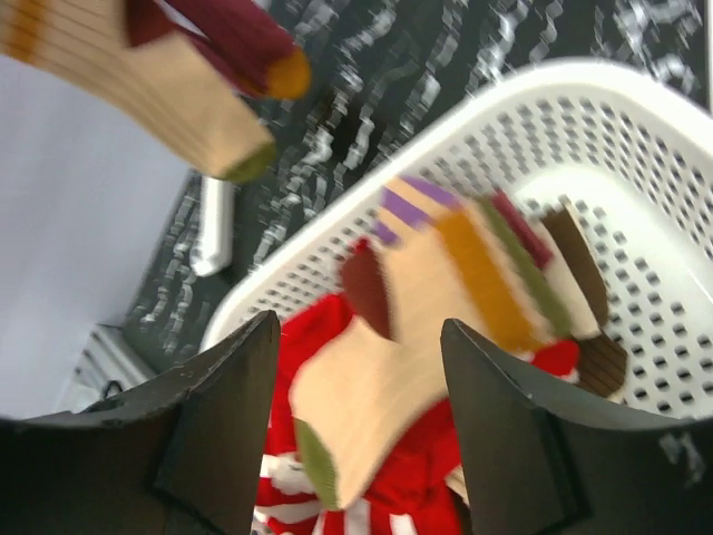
Along the tool axis, the white perforated basket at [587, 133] sits beyond the tool tip by 15 cm.
Relative to the gripper, the white perforated basket is on the right.
